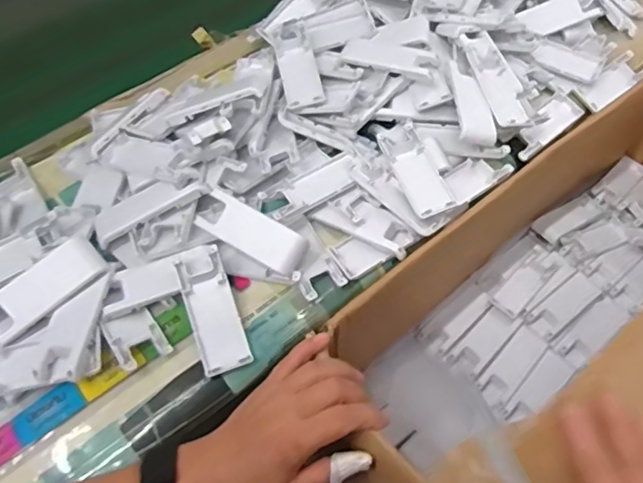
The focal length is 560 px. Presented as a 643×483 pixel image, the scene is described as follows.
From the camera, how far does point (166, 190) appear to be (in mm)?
530

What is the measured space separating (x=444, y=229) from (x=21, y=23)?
1.886 feet

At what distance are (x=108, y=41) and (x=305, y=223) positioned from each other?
15.05 inches

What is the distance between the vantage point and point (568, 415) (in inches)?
12.96

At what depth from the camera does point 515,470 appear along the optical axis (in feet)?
1.019

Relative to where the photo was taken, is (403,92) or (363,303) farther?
(403,92)

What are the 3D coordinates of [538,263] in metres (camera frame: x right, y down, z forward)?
(0.270, 0.028, 0.668)

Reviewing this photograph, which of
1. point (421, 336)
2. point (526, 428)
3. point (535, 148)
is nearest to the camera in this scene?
point (526, 428)

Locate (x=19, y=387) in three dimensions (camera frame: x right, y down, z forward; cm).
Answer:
(-23.5, 11.5, 47.0)

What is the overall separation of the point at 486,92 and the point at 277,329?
312 millimetres

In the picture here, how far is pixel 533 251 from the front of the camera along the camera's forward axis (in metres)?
0.679

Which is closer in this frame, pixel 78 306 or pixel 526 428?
pixel 526 428

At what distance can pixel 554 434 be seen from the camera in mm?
324

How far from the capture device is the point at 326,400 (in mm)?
396

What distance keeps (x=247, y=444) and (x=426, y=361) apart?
0.283 m

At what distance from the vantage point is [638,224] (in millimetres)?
701

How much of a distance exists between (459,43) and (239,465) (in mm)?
467

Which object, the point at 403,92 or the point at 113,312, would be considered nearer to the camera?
the point at 113,312

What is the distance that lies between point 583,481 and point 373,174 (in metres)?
0.322

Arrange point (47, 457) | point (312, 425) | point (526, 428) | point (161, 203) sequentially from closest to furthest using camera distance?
point (526, 428)
point (312, 425)
point (47, 457)
point (161, 203)

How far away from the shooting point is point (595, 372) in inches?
13.72

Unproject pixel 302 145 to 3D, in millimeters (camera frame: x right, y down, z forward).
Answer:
(-17, -96, 565)

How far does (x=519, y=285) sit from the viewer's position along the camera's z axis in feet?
2.148
